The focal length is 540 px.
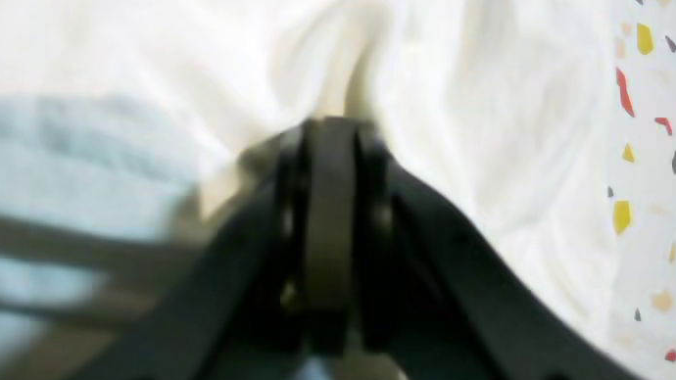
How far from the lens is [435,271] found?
0.254 ft

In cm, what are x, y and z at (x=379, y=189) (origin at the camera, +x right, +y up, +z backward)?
(0.7, 0.0, -9.3)

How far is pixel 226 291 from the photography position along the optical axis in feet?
0.241

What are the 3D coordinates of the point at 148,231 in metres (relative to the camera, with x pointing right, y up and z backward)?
(-0.038, -0.008, -0.107)

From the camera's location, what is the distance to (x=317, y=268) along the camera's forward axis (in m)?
0.087

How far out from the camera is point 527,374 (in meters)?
0.059

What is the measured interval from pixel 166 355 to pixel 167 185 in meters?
0.052

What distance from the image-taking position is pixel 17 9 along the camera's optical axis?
0.318ft

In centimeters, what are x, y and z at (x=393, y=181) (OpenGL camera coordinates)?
(1.0, 0.2, -9.5)

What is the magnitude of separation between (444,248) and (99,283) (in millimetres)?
66

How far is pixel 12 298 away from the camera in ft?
0.315

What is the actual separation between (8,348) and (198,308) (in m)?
0.050

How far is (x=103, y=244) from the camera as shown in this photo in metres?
0.103

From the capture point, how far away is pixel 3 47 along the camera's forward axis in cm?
9.5

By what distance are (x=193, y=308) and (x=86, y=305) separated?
4.4 centimetres

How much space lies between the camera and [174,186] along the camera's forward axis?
0.110 m
